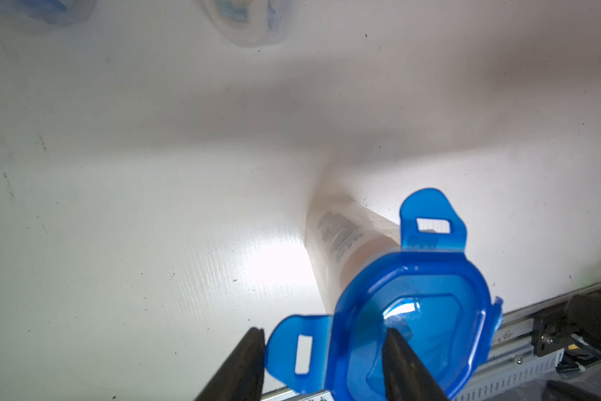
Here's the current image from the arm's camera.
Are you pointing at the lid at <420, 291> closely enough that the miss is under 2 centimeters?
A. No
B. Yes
A
